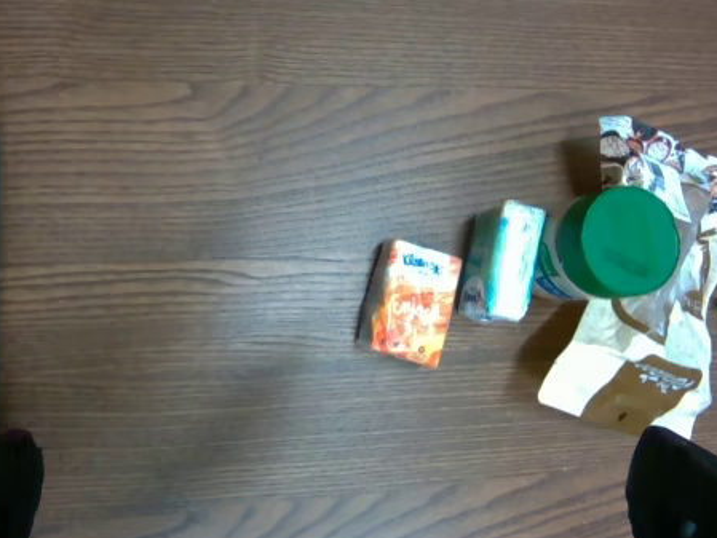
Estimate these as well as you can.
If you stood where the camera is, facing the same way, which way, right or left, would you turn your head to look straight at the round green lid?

right

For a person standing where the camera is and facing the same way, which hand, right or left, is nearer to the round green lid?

right

